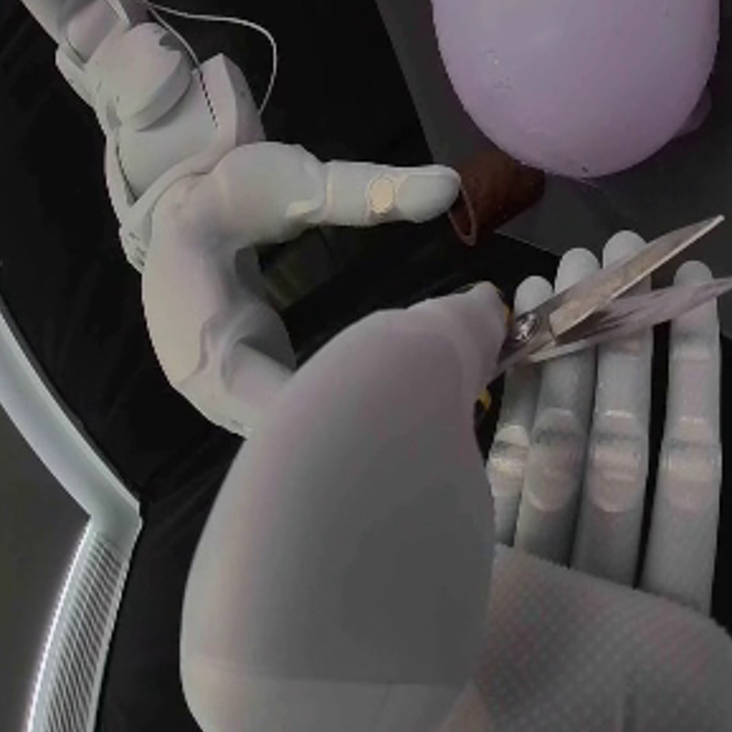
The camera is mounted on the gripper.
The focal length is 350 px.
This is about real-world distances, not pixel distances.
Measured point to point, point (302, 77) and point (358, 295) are 669 millimetres apart.
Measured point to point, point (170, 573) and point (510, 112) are 1410 millimetres apart.
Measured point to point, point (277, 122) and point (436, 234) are 655 millimetres apart.
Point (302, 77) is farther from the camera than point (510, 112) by 870 millimetres.
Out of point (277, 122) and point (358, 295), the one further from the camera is point (358, 295).
